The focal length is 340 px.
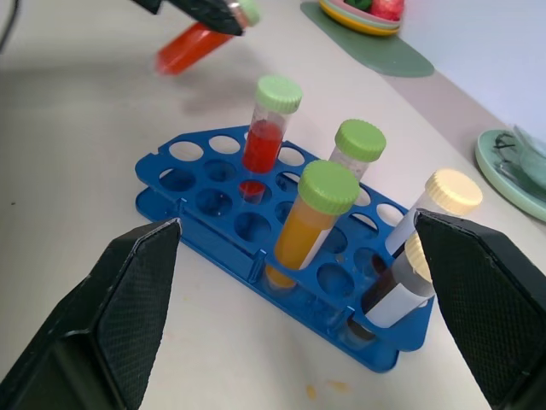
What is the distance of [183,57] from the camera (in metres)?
0.309

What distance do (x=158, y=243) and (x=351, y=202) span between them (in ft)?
0.427

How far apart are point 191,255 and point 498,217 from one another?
0.371 metres

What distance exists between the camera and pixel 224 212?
25.7cm

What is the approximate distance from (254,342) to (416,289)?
0.114m

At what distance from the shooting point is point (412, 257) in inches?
6.98

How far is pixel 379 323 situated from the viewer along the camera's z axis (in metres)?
0.220

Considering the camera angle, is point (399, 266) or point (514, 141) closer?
point (399, 266)

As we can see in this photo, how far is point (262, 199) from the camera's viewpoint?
0.276m

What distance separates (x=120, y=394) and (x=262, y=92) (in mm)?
214

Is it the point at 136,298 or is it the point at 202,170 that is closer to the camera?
the point at 136,298

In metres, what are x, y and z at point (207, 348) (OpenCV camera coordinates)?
(-0.040, 0.096, 0.223)

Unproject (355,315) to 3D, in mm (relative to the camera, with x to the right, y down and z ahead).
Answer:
(58, 74, 222)

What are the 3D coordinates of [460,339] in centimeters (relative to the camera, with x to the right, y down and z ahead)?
(4.5, 3.2, 7.8)

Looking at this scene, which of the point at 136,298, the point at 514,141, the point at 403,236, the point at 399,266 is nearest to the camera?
the point at 136,298

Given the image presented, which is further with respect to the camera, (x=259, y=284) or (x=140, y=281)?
(x=259, y=284)

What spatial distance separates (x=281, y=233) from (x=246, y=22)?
199 mm

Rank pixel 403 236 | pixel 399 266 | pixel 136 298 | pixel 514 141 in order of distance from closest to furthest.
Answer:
pixel 136 298 → pixel 399 266 → pixel 403 236 → pixel 514 141

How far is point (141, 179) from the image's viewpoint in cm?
25.4

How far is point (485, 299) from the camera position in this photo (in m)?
0.069

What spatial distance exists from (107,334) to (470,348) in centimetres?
7.5

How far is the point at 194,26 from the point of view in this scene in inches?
11.80

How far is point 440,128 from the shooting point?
520 millimetres
